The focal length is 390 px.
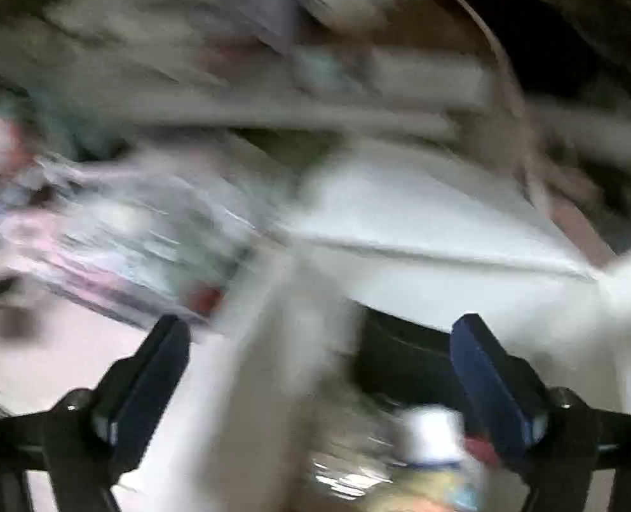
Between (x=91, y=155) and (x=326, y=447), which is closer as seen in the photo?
(x=326, y=447)

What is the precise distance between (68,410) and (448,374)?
0.178m

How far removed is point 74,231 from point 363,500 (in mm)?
362

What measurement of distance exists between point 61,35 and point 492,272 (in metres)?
0.642

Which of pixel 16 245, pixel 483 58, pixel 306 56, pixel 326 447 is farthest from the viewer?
pixel 16 245

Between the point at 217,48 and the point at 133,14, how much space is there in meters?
0.114

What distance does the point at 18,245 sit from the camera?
33.8 cm

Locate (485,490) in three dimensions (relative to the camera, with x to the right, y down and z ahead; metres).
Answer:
(0.110, 0.159, 0.206)

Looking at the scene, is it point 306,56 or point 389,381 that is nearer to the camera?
point 389,381

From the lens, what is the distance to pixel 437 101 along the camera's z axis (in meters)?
0.294

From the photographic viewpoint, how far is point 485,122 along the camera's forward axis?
0.289 m

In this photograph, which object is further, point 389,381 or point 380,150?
point 380,150

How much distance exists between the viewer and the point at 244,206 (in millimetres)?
370

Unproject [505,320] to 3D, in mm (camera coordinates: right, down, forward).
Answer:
(99, 36, 186)

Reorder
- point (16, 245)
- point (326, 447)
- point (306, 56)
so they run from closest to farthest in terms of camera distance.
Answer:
point (326, 447) < point (306, 56) < point (16, 245)

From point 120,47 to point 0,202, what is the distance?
244mm

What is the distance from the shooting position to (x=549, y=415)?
0.069m

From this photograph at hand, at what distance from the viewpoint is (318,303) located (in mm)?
213

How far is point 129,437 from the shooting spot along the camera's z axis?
7.5 cm

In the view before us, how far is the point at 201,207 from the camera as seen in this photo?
374 mm

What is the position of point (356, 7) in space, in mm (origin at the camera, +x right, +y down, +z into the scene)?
(35, -213, 286)

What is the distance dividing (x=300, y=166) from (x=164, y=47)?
206 mm

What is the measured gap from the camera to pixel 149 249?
345 mm
